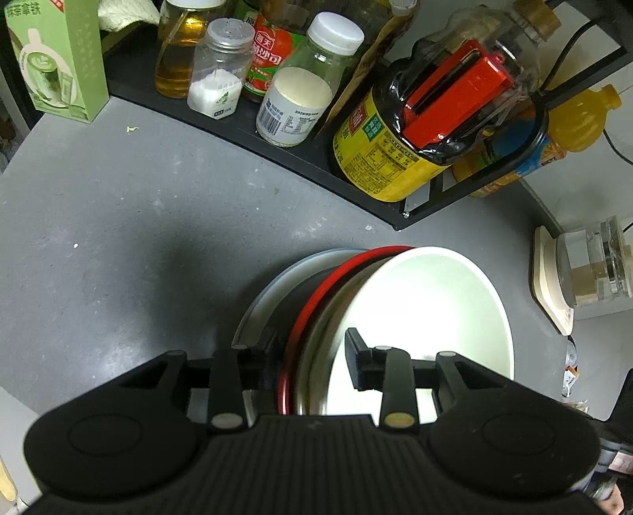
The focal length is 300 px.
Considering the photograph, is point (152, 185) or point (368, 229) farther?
point (368, 229)

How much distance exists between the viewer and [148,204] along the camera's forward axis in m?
0.209

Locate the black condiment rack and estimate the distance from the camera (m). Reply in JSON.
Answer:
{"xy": [301, 158], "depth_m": 0.252}

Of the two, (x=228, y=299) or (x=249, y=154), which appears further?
(x=249, y=154)

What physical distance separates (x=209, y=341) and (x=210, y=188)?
12.6cm

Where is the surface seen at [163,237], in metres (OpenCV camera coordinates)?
(-0.119, -0.020, 0.210)

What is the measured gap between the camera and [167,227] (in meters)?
0.213

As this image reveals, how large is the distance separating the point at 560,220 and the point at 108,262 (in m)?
0.722

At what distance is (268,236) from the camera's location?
0.247 m

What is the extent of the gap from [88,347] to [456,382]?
9.16 inches

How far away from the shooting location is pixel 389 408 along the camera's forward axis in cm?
6.5

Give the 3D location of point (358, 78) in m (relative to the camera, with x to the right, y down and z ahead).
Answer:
(0.038, -0.159, 0.216)

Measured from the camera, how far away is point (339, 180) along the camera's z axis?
262 millimetres

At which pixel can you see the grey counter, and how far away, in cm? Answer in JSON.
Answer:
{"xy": [118, 221], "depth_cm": 19.6}

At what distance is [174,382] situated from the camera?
0.073 metres

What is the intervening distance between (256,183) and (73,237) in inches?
6.61

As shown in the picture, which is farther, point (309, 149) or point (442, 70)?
point (309, 149)

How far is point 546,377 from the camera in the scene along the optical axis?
1.336ft

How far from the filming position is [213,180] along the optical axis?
23.7cm
